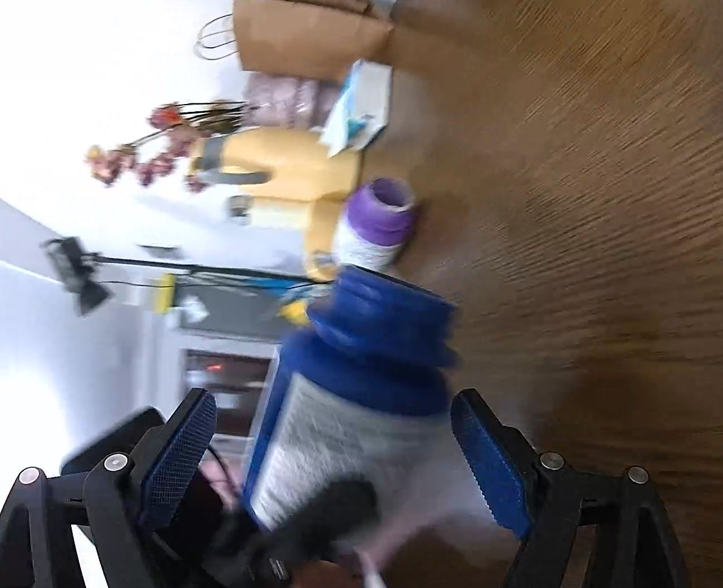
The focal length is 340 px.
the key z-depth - Not found.
